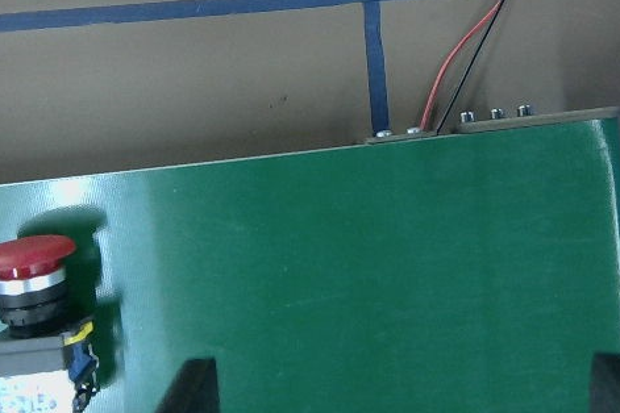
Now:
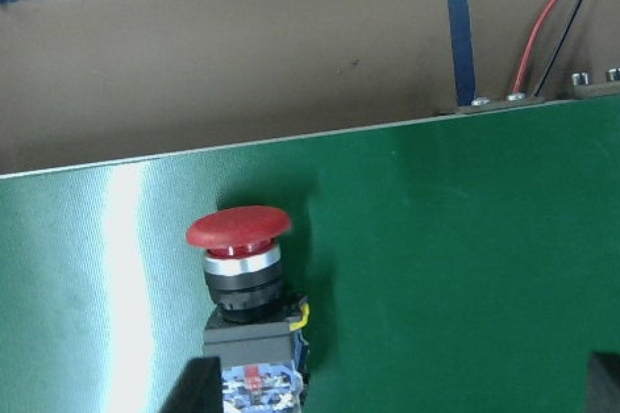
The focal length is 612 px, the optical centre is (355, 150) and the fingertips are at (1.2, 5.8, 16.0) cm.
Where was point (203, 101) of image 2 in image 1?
[146, 129]
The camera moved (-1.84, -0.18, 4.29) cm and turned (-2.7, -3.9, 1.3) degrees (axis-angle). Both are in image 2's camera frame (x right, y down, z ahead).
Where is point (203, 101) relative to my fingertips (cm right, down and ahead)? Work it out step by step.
Same point in image 1: (146, 129)
Lens distortion: small
With the camera's turn undone = (146, 129) rotated by (2.7, 3.9, -1.3) degrees = (190, 105)
Disparity in x = 190 - 203 = -13 px
Pixels from centre = 190 - 355 = -165 px
Depth = (focal length · move right - pixels from centre · move ahead) / disparity = (612 · (-1.84) - (-165) · 4.29) / (-13) = (-1126.08 - (-707.85)) / (-13) = -418.23 / (-13) = 32.2 cm
Right of the camera = (x - centre x) · depth / focal length = (203 - 355) · 32.2 / 612 = -8.0 cm
Down from the camera = (y - centre y) · depth / focal length = (101 - 150) · 32.2 / 612 = -2.6 cm
Offset = (right, down, depth) - fingertips = (-8.0, -2.6, 32.2) - (1.2, 5.8, 16.0) = (-9.2, -8.4, 16.2) cm
If I closed now, would that point be between the fingertips? no
